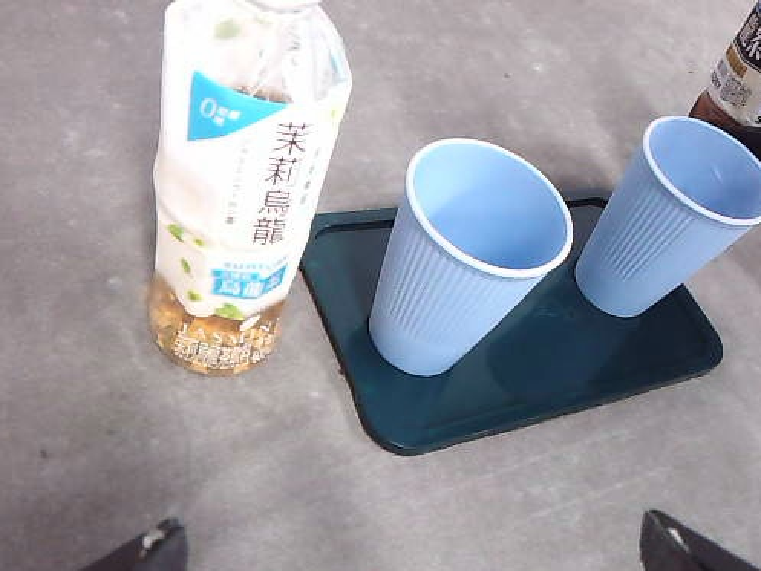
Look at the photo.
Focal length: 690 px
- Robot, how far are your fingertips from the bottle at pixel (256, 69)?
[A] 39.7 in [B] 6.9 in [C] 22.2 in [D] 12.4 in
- B
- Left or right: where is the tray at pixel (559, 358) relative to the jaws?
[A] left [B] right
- B
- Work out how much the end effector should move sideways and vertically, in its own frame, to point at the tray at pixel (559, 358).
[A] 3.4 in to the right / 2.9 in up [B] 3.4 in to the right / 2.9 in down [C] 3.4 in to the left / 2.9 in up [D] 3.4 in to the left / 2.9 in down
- B
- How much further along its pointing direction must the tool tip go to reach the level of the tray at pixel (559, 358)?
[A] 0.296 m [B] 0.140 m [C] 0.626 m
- A
